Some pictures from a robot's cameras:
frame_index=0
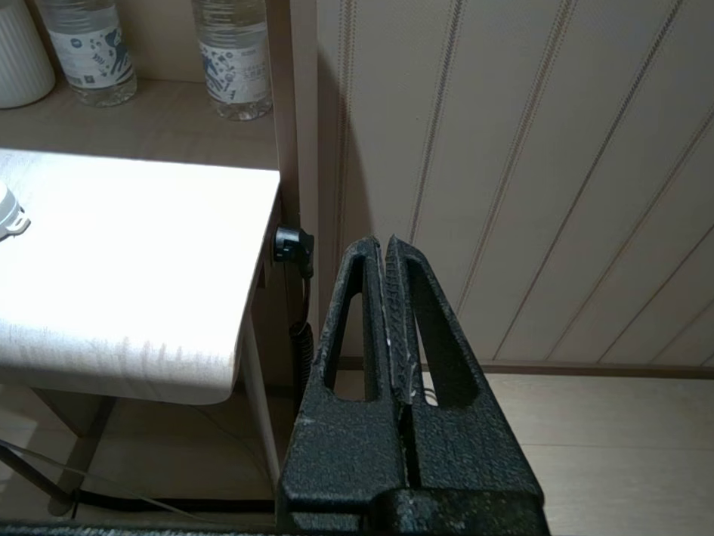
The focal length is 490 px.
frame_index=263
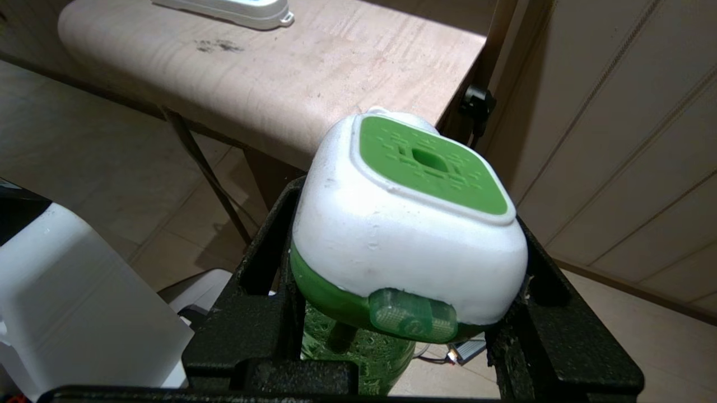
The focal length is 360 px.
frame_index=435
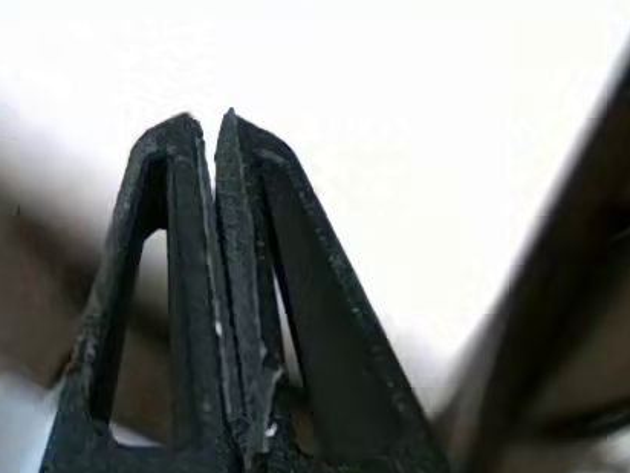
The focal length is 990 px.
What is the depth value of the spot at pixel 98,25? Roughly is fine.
About 36 cm.

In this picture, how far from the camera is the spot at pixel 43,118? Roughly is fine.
Roughly 34 cm from the viewpoint.

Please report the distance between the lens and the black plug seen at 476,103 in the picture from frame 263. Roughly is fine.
About 38 cm from the camera.

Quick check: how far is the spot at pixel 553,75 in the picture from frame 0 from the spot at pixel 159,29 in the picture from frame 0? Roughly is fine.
About 43 cm.

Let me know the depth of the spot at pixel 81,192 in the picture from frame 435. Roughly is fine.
33 cm.

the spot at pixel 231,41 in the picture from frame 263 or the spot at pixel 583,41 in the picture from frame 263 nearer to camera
Pretty sure it's the spot at pixel 231,41 in the picture from frame 263.

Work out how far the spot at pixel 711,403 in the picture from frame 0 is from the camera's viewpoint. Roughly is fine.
Looks like 113 cm.

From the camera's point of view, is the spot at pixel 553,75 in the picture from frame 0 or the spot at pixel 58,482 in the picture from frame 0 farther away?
That's the spot at pixel 58,482 in the picture from frame 0.

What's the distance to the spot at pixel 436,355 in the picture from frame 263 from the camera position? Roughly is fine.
It's roughly 88 cm from the lens.

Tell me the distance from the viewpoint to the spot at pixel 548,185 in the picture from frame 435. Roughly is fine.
That's 31 cm.

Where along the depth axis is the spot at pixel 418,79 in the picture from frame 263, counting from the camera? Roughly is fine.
Roughly 36 cm.

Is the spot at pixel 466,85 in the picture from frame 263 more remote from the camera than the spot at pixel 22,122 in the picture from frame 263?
No

